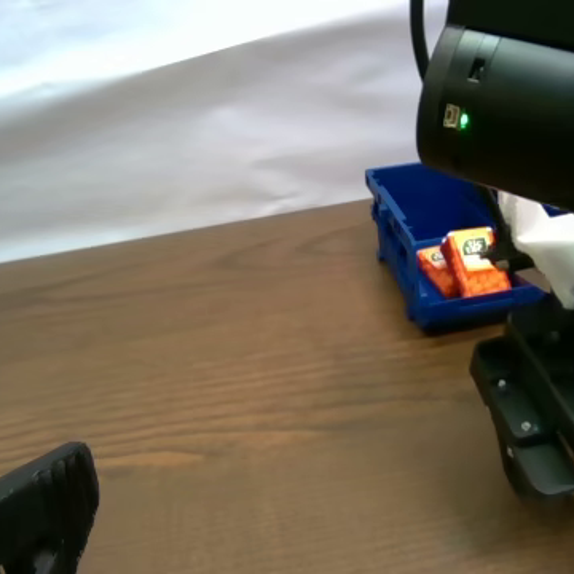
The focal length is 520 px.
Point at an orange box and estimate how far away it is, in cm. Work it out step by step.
Position in the image: (482, 279)
Endpoints: (463, 229), (485, 294)
Span in the image = sqrt((485 - 463)^2 + (294 - 229)^2) = 69 px
True span ≈ 5.5 cm
Depth = focal length * true span / span in the image = 520 * 5.5 / 69 = 41.4 cm
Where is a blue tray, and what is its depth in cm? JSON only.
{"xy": [426, 206], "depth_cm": 49.7}
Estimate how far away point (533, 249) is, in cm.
24.1
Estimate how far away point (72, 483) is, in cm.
9.3
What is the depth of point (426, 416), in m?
0.326
